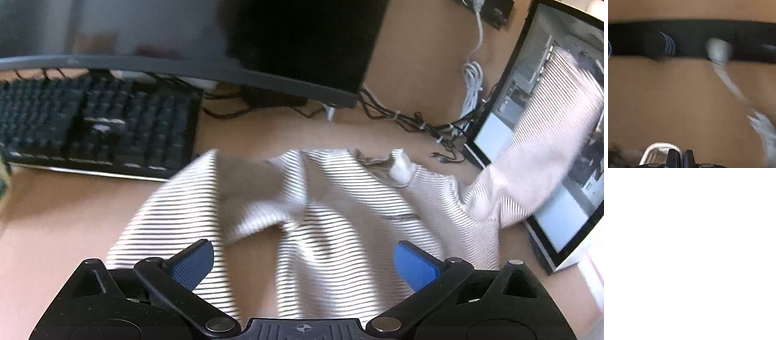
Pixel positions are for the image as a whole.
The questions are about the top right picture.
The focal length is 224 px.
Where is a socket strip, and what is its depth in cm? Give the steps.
Position in the image: (682, 42)
Edges: (683, 58), (684, 19)
Size in pixels = sqrt((684 - 683)^2 + (58 - 19)^2) = 39 px
Physical size: about 7.7 cm
Distance from the camera = focal length * physical size / size in pixels = 224 * 7.7 / 39 = 44.2 cm
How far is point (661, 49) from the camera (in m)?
0.431
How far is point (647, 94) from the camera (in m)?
0.493
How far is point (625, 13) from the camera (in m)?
0.431
